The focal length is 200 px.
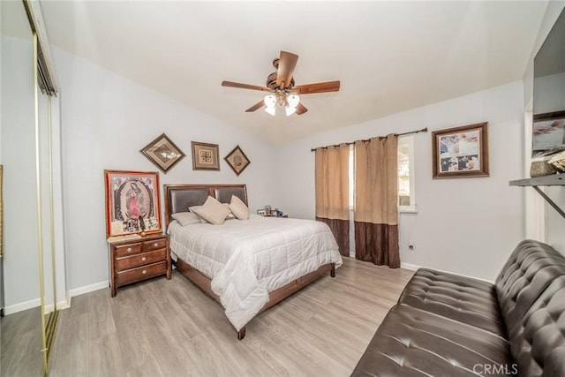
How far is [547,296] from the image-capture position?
915mm

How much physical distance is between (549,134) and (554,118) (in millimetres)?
88

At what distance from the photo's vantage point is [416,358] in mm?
1008

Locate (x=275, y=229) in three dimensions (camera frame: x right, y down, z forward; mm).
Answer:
(-81, 508, 2502)

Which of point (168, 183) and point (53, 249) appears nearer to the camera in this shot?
point (53, 249)

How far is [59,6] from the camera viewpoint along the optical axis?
6.66 ft

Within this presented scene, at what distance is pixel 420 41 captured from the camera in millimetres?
2033

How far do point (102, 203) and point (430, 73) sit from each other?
4.61 m

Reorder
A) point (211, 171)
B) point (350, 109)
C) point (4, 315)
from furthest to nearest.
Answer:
point (211, 171)
point (350, 109)
point (4, 315)

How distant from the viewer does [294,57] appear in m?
1.71

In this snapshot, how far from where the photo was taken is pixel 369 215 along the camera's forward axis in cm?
355

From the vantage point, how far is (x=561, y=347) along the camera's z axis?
67 centimetres

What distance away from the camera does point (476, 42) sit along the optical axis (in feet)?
6.54

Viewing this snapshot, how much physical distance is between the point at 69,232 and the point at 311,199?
392 cm

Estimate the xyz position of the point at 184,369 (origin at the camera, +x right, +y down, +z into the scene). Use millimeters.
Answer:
(-731, 1344, 1518)

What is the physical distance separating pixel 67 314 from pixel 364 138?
4653 mm

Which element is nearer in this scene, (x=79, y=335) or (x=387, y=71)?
(x=79, y=335)

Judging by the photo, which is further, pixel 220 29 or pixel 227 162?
pixel 227 162

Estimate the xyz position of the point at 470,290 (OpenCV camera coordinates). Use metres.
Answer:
(1.47, 0.80, 1.60)

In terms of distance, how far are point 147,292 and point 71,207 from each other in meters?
1.49

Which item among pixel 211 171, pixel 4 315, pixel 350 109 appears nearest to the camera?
pixel 4 315

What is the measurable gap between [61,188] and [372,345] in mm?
3449

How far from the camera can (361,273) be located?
10.3 feet
